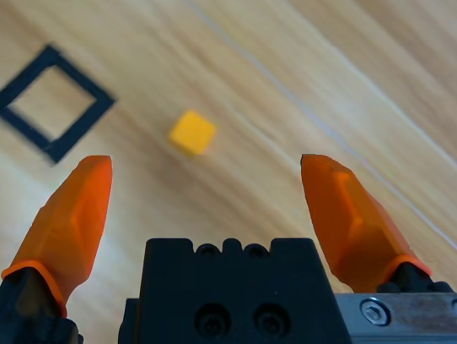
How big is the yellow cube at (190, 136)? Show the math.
Real size ≈ 4.3 cm
Edges: (182, 149), (203, 117)
Size in pixels = √((203 − 182)² + (149 − 117)²) = 38 px
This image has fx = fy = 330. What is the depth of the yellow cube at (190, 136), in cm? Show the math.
Depth = focal length × real size / size in pixels = 330 × 4.3 / 38 = 37.3 cm
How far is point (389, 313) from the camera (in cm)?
7.3
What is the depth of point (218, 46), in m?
0.423
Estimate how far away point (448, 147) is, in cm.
48.2
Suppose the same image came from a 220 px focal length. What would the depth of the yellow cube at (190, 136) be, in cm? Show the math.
Depth = focal length × real size / size in pixels = 220 × 4.3 / 38 = 24.9 cm
